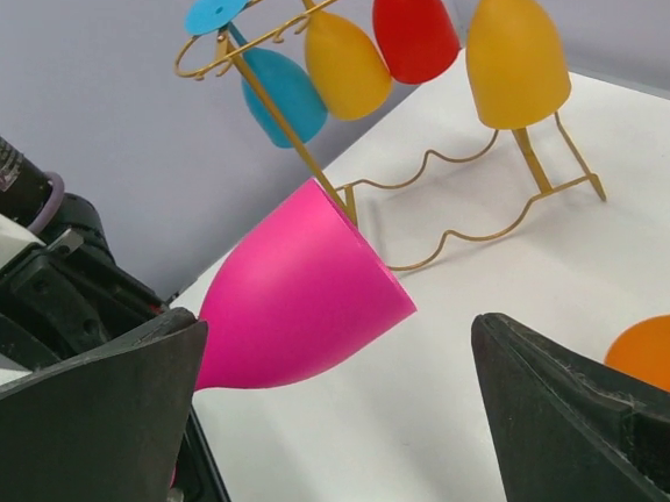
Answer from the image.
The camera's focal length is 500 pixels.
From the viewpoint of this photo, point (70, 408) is 7.9 cm away.
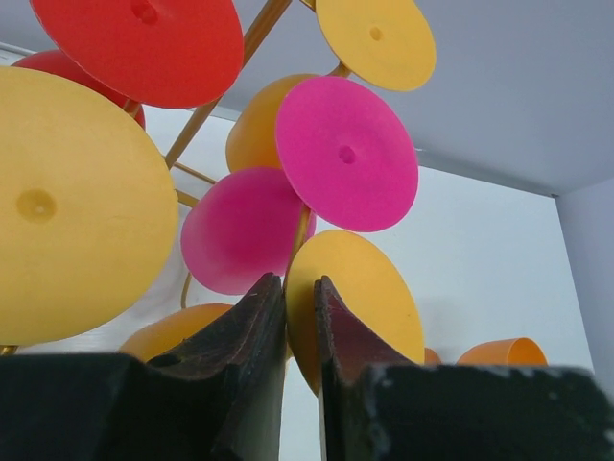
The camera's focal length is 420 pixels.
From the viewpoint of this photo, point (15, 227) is 11.4 cm away.
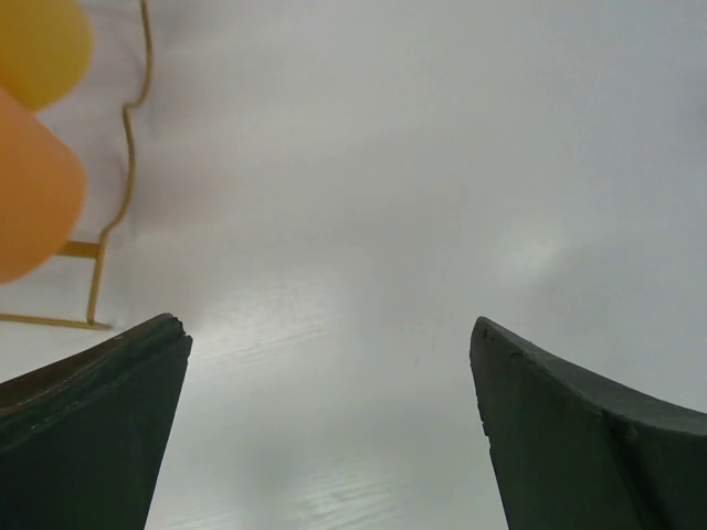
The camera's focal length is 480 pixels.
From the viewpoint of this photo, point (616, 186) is 46.6 cm away.
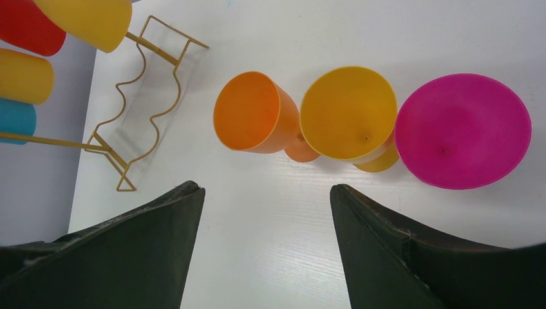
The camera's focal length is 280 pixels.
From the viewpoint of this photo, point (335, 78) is 25.0 cm away.
